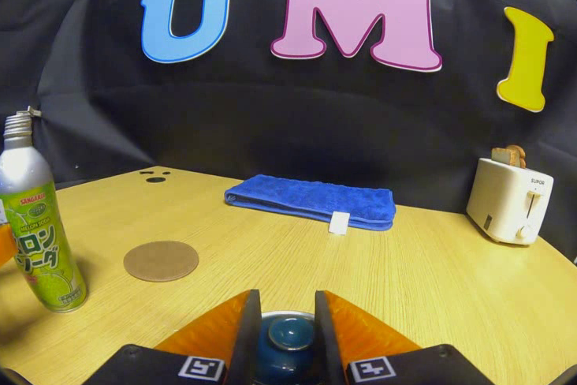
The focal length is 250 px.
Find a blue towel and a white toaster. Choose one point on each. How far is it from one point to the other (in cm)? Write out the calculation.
Blue towel: pixel (310, 199), depth ≈ 56.1 cm
White toaster: pixel (496, 195), depth ≈ 39.2 cm
Gap in the image plane ≈ 38.3 cm
Depth gap = 56.1 - 39.2 = 16.9 cm
Distance = √(gap in the image plane² + depth gap²) = √(38.3² + 16.9²) = 41.9 cm
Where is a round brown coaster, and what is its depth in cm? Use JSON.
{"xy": [159, 260], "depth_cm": 28.1}
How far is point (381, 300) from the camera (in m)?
0.25
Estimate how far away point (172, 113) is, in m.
0.66
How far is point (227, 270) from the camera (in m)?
0.29
